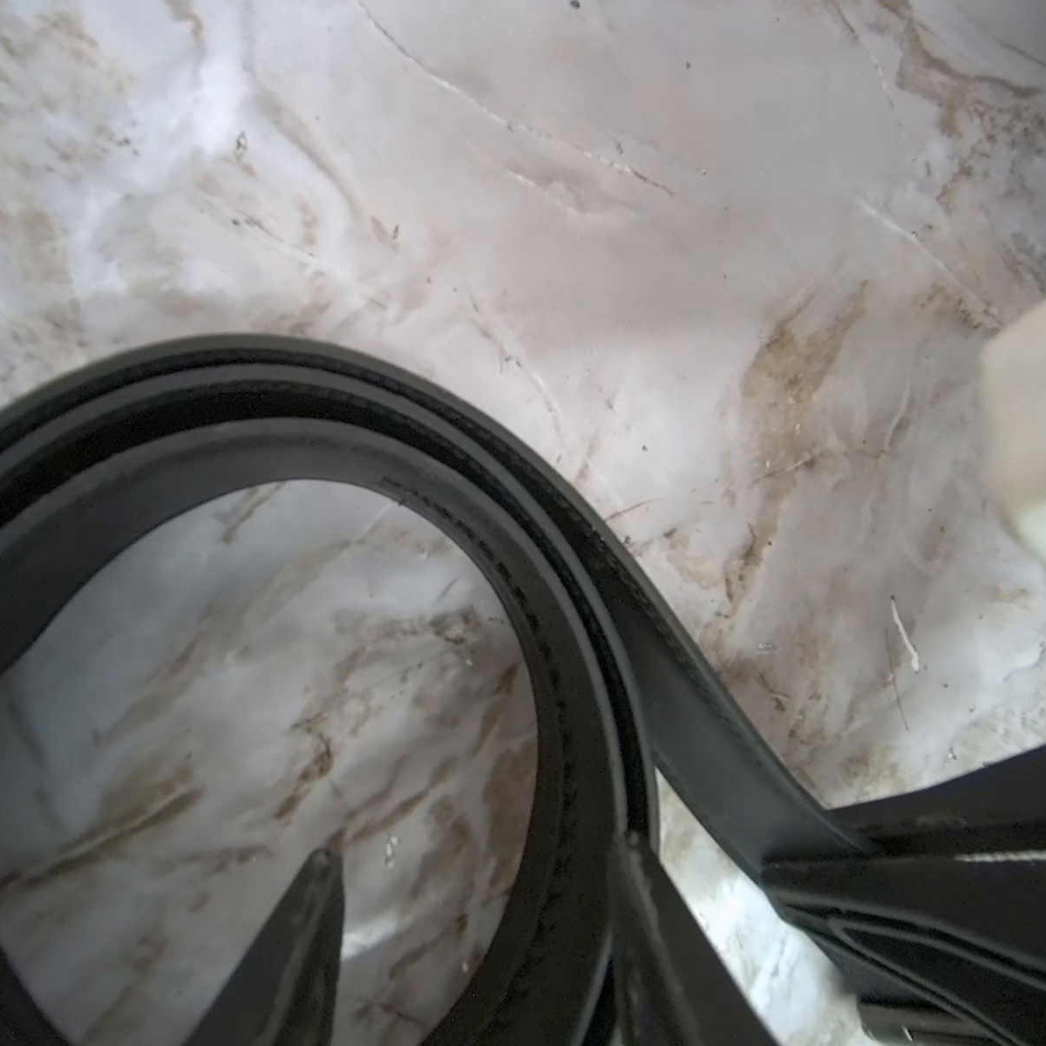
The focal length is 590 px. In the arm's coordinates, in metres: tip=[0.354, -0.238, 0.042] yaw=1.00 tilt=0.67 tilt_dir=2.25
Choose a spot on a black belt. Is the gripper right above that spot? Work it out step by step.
Black belt: at (570, 579)
Where the gripper would land: (424, 829)
Error right in the picture ≈ 0.020 m
Error up in the picture ≈ 0.045 m
Picture right, in the arm's axes = (cos(yaw), sin(yaw)) = (cos(1.00), sin(1.00)) = (0.540, 0.841)
Picture up, in the arm's axes = (-sin(yaw), cos(yaw)) = (-0.841, 0.540)
Move = error right * picture right + error up * picture up = 0.020 * (0.540, 0.841) + 0.045 * (-0.841, 0.540) = (-0.027, 0.041) m
New position = tip + move = (0.354, -0.238) + (-0.027, 0.041) = (0.327, -0.197) m
Length of the move = sqrt((-0.027)^2 + 0.041^2) = 0.049 m
Lined up (within 0.02 m)? 0.049 >= 0.02, so no
